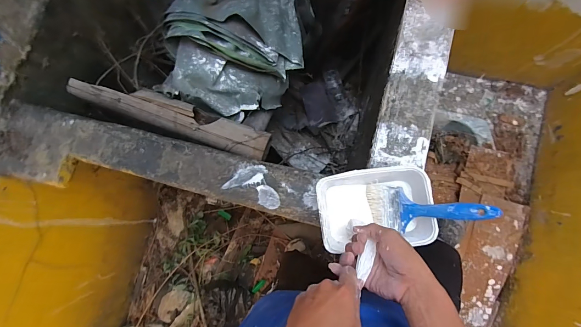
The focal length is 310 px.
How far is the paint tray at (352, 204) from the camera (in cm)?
49.9
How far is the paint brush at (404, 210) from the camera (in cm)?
46.1
